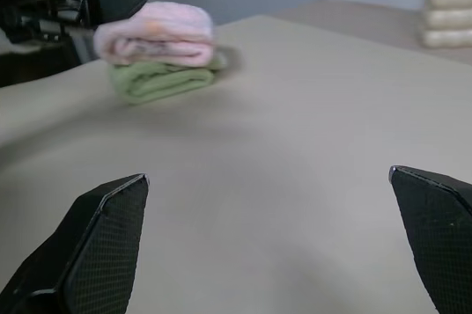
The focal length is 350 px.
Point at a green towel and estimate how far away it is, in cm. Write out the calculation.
Location: (159, 80)
Edges: (113, 86), (215, 75)
Size in pixels = √((215 - 113)² + (86 - 75)²) = 103 px
Physical size ≈ 13.9 cm
Depth = focal length · physical size / size in pixels = 350 · 13.9 / 103 = 47.2 cm
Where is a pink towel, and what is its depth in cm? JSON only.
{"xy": [158, 29], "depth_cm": 45.0}
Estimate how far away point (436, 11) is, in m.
0.489
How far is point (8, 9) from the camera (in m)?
0.278
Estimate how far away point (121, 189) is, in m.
0.081
